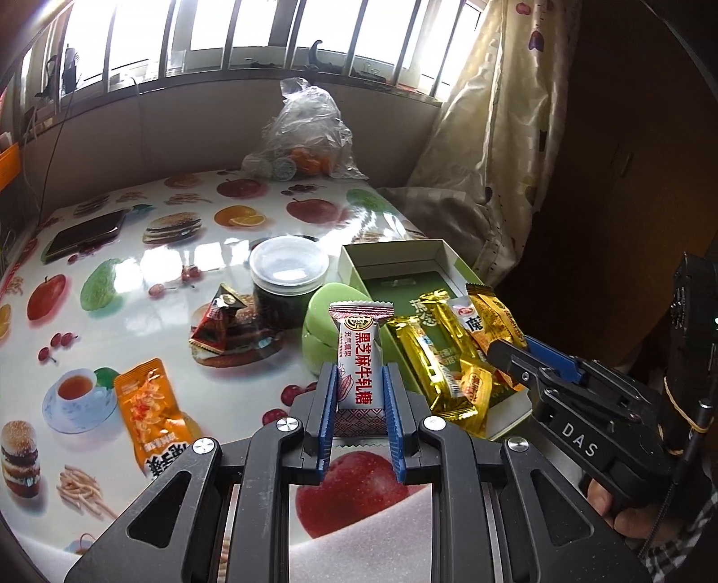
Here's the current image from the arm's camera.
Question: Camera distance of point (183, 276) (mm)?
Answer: 269

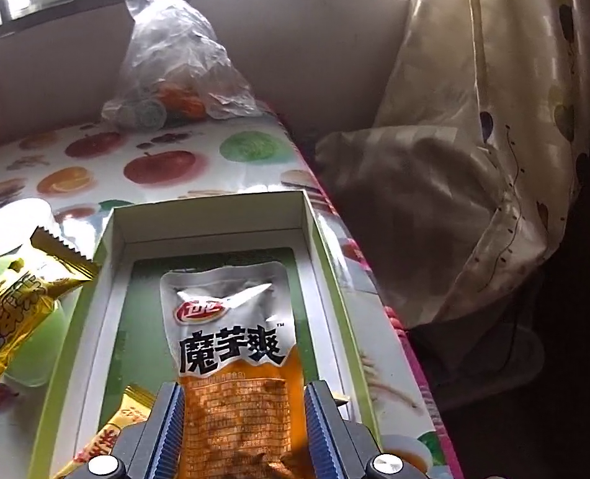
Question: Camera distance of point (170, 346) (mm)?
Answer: 134

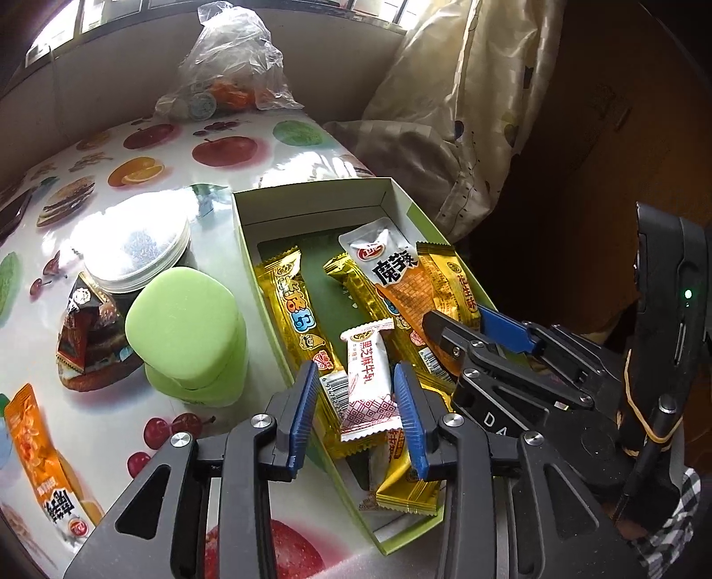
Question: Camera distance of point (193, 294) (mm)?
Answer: 101

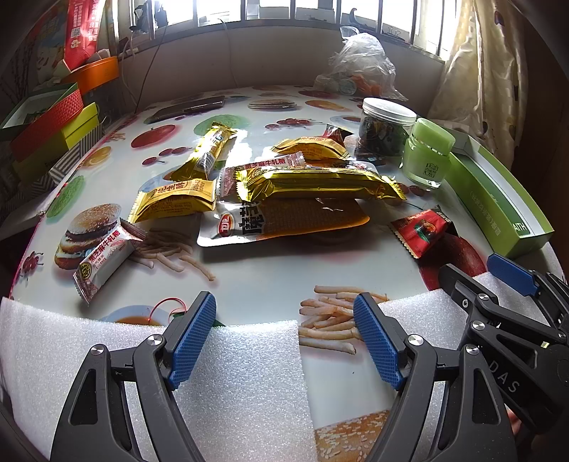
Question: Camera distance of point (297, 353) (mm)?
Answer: 99

